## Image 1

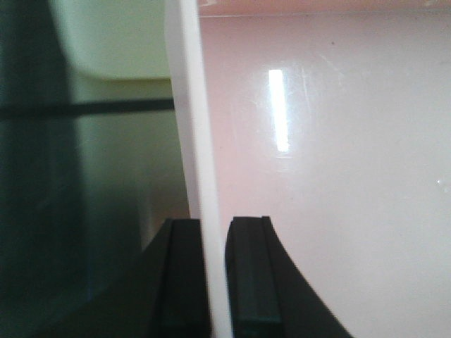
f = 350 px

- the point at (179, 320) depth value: 7.0 centimeters
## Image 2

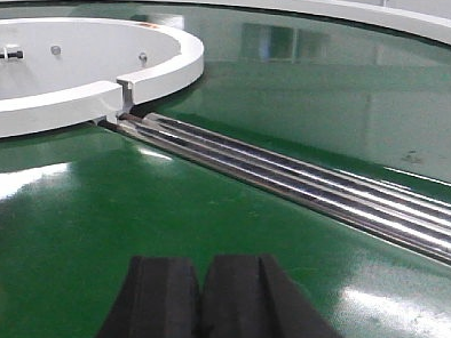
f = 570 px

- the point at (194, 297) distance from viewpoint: 10.3 centimeters
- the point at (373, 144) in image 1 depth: 19.9 centimeters
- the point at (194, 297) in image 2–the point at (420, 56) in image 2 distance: 99.9 centimeters
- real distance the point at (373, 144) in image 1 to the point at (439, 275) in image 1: 8.0 centimeters
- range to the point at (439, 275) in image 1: 19.4 centimeters
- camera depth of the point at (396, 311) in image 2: 38.7 centimeters
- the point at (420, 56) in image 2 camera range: 101.3 centimeters
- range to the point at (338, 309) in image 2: 38.6 centimeters
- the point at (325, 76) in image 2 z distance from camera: 90.0 centimeters
